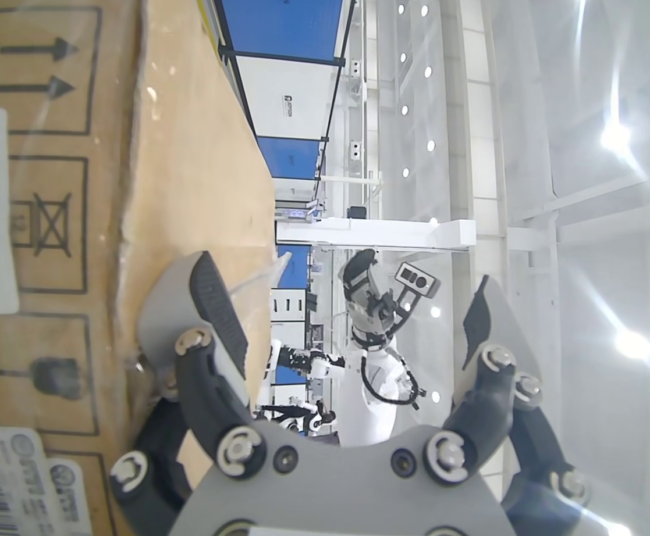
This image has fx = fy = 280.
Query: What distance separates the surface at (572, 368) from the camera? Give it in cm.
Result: approx. 391.0 centimetres
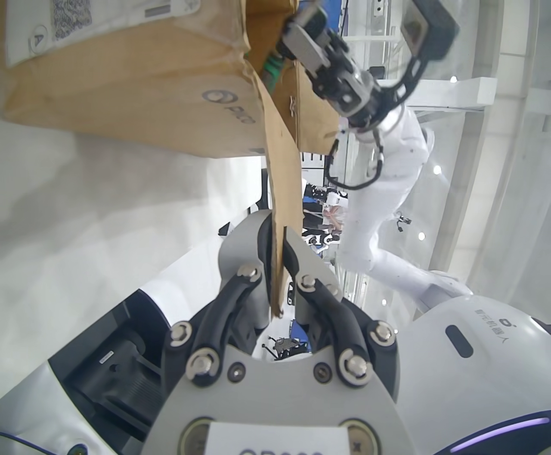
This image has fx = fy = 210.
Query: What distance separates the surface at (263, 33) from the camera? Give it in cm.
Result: approx. 32.9 centimetres
